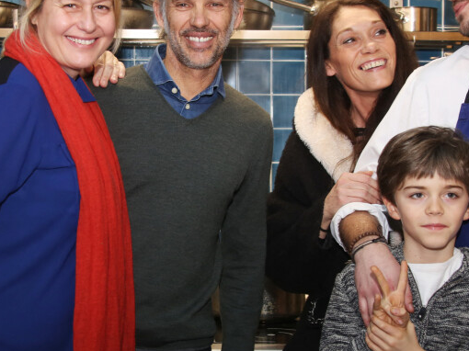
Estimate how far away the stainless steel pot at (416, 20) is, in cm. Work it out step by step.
Edge pixels: (391, 10), (437, 10)
Actual size ≈ 18.4 cm
Apparent size = 437 - 391 = 46 px
Focal length ≈ 680 px
Depth = focal length × actual size / apparent size = 680 × 18.4 / 46 = 272.0 cm
